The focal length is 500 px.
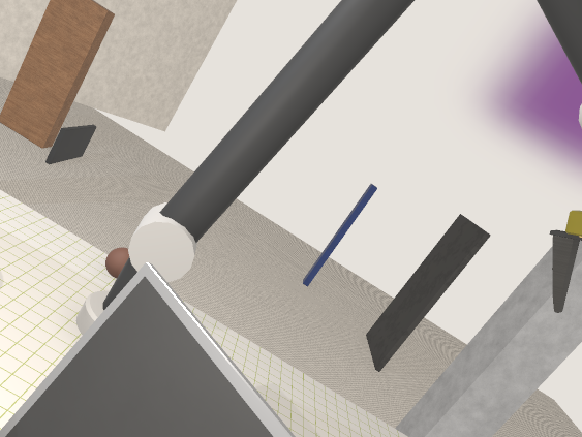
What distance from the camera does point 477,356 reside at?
1.90 m

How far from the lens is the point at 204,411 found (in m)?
0.34

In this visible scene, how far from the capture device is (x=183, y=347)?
360 millimetres

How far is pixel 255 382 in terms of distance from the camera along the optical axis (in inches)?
29.25

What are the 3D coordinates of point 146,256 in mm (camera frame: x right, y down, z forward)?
(-168, 44, 572)

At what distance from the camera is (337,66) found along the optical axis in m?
0.55

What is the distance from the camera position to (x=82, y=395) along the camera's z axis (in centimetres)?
37.9

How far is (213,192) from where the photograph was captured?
0.57 meters

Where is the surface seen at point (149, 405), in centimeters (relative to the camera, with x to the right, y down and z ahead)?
(-10.3, 13.6, 35.3)

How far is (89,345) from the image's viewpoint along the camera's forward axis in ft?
1.29

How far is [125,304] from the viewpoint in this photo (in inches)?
15.57
